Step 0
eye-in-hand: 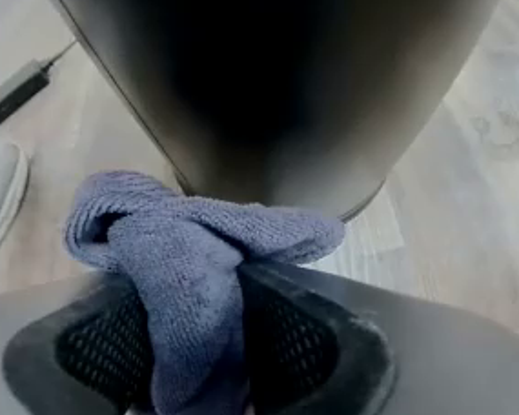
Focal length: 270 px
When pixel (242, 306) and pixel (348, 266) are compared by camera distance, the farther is pixel (348, 266).
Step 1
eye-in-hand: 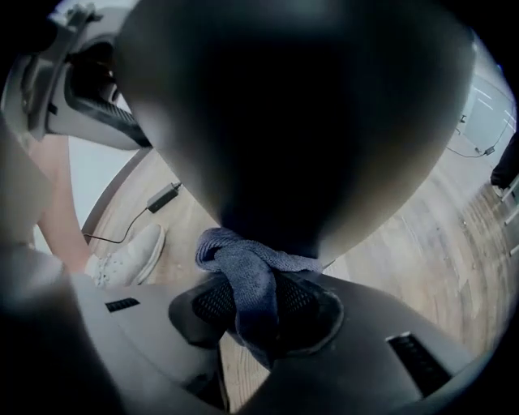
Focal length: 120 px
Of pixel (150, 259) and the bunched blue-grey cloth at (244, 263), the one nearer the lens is the bunched blue-grey cloth at (244, 263).
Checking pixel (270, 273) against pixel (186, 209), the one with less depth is pixel (270, 273).
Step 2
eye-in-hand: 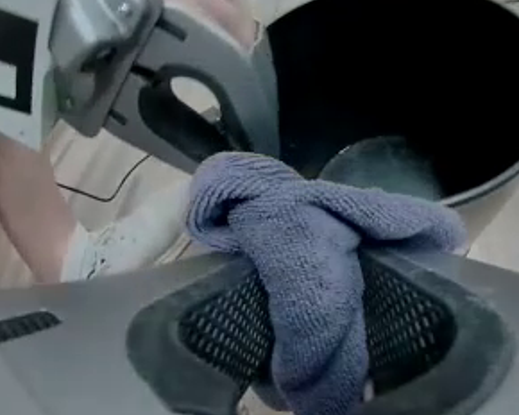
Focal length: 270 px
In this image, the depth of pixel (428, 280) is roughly 6.9 centimetres.
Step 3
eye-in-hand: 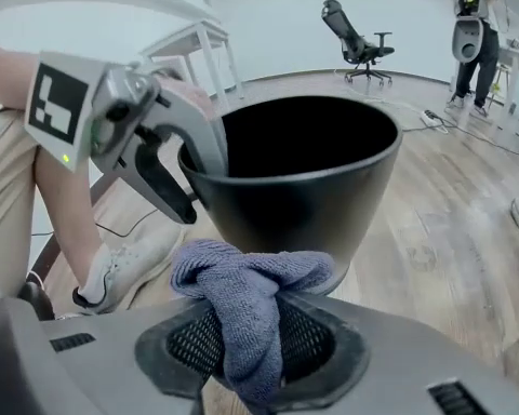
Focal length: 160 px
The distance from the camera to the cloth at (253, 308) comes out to 7.6 centimetres.
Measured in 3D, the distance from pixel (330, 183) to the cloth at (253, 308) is 8.3 centimetres.
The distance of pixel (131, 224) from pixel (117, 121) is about 55.1 centimetres.
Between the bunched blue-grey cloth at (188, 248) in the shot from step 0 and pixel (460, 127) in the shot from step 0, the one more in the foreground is the bunched blue-grey cloth at (188, 248) in the shot from step 0.
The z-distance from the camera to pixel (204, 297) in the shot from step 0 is 8.2 centimetres.
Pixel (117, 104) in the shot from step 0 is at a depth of 29.9 centimetres.
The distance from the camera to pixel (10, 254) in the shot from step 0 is 24.9 centimetres.
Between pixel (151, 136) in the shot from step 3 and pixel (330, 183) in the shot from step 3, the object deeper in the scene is pixel (151, 136) in the shot from step 3.
